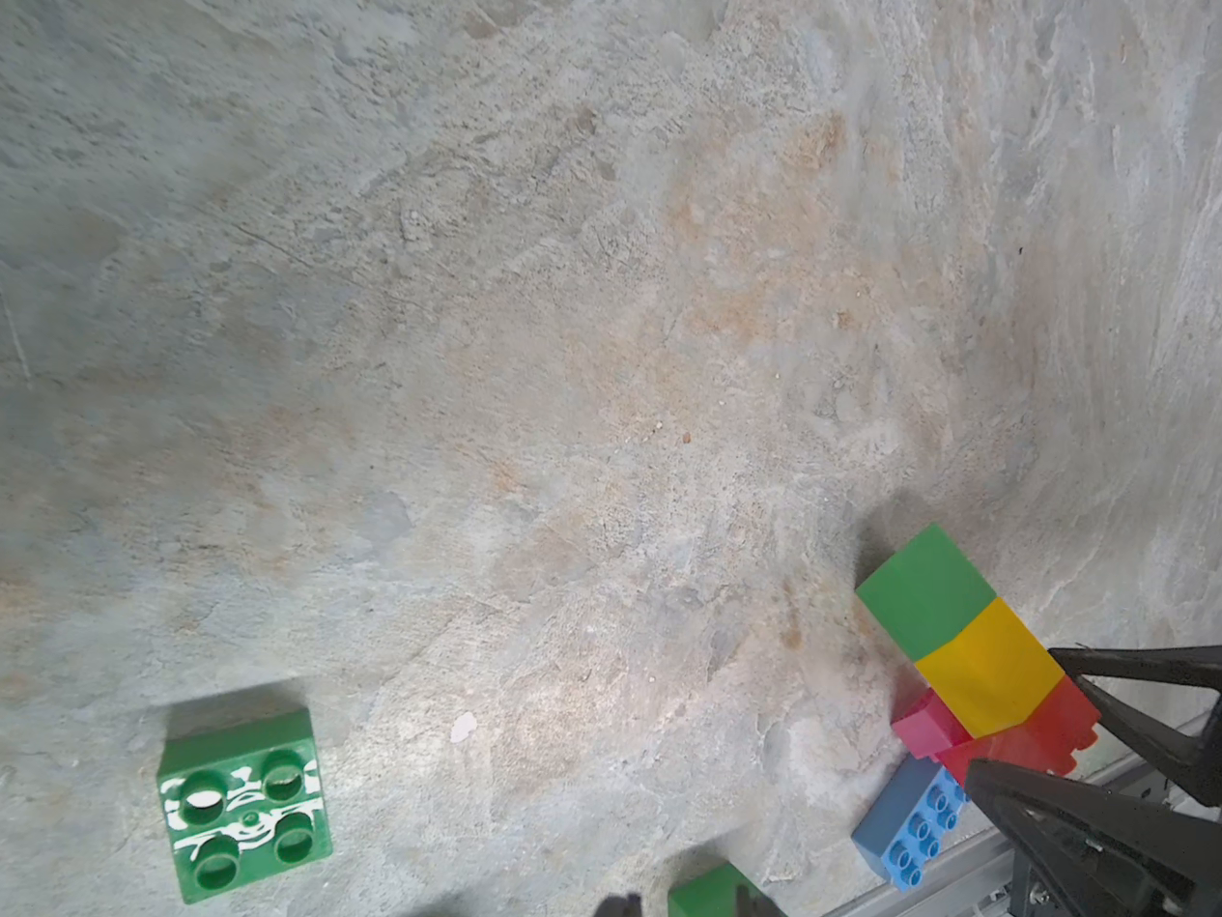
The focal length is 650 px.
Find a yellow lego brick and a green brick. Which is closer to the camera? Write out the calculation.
Yellow lego brick: at (990, 671), depth: about 25.4 cm
Green brick: at (237, 779), depth: about 15.6 cm
Comparison: 15.6 < 25.4
Closer to the camera: green brick
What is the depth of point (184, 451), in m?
0.151
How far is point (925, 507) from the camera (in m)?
0.305
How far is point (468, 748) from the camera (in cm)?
20.0
